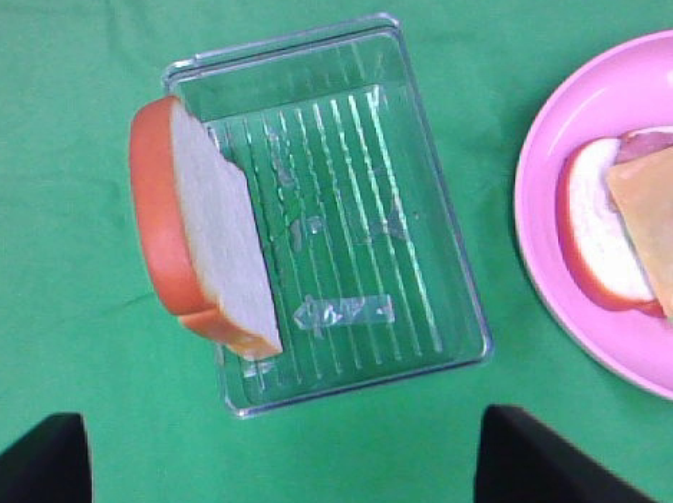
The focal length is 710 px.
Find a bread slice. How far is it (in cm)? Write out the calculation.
Location: (194, 215)
Edge pixels: (167, 96), (223, 342)
Size in the image = √((223 - 167)² + (342 - 96)²) = 252 px
Actual size ≈ 11.1 cm
Distance = focal length × actual size / size in the image = 710 × 11.1 / 252 = 31.3 cm
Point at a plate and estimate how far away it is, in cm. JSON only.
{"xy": [666, 76], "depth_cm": 40.5}
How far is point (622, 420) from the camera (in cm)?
37.2
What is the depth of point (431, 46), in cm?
43.7
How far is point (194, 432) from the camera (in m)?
0.384
